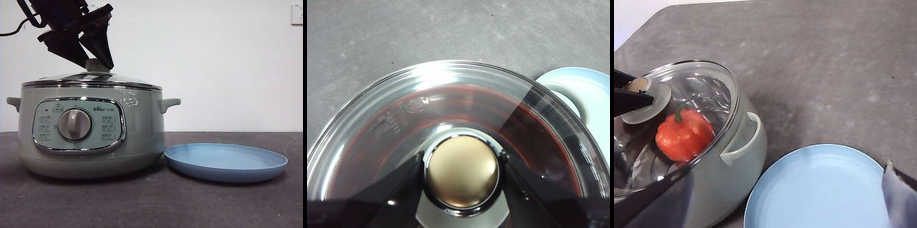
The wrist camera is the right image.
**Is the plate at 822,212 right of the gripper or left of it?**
right

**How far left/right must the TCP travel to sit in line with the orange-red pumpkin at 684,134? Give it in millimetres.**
left 148 millimetres

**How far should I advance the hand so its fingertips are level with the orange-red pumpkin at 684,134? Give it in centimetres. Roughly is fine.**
30 centimetres

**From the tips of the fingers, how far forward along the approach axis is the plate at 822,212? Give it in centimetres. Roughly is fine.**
23 centimetres

